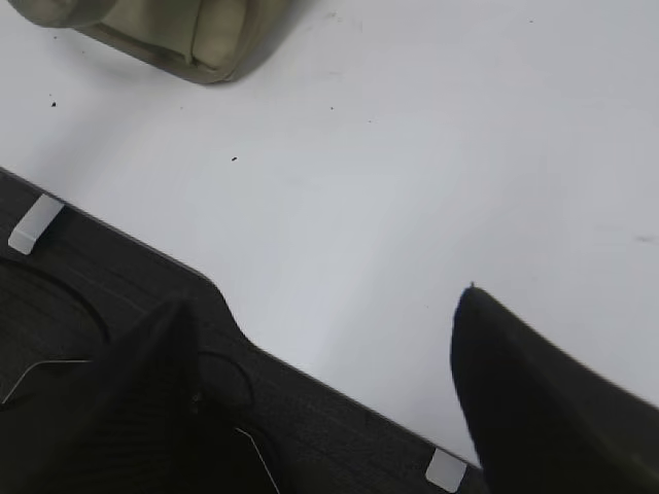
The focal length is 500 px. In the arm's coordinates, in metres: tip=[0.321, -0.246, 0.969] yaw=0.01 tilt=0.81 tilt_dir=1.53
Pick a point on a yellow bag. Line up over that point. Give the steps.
Yellow bag: pixel (176, 35)
Spot straight below the gripper: (294, 420)
Gap right in the image ≈ -0.088 m
Gap up in the image ≈ 0.229 m
Image right, in the arm's axes = (cos(yaw), sin(yaw)) = (cos(0.01), sin(0.01)) = (1.000, 0.010)
Image up, in the arm's axes = (-sin(yaw), cos(yaw)) = (-0.010, 1.000)
Move = gap right × image right + gap up × image up = -0.088 × (1.000, 0.010) + 0.229 × (-0.010, 1.000) = (-0.090, 0.228) m
Goal = tip + move = (0.321, -0.246) + (-0.090, 0.228) = (0.231, -0.018) m
Distance to move = √((-0.090)² + 0.228²) = 0.245 m
Already lined up (within 0.02 m)? 0.245 ≥ 0.02, so no
